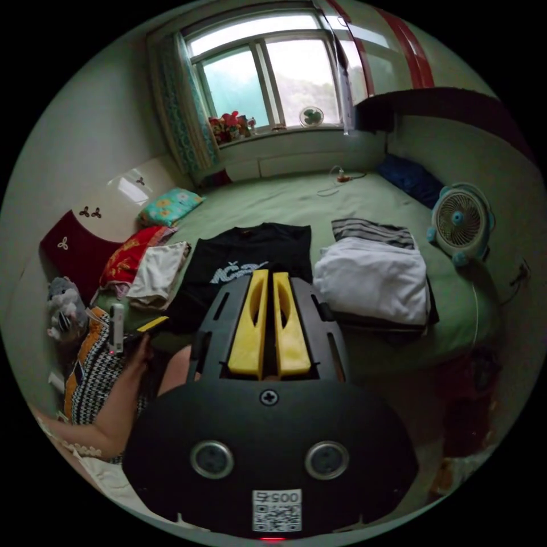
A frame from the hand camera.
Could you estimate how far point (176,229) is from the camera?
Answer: The camera is 1095 millimetres from point (176,229).
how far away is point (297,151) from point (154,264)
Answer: Straight line: 1724 millimetres.
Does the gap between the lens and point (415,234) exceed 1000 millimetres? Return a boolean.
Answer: False
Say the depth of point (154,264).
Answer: It's about 685 millimetres away.
